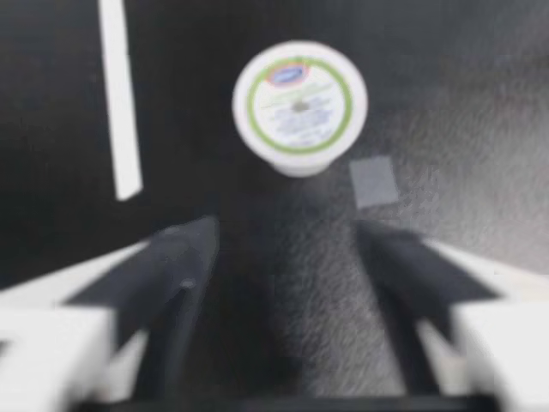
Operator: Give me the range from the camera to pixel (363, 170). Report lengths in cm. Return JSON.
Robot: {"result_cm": 23.6}
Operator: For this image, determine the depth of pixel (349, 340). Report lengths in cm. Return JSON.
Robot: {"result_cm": 22.3}
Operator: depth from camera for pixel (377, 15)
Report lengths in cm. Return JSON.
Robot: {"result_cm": 24.9}
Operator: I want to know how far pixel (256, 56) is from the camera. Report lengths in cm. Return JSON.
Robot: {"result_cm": 24.3}
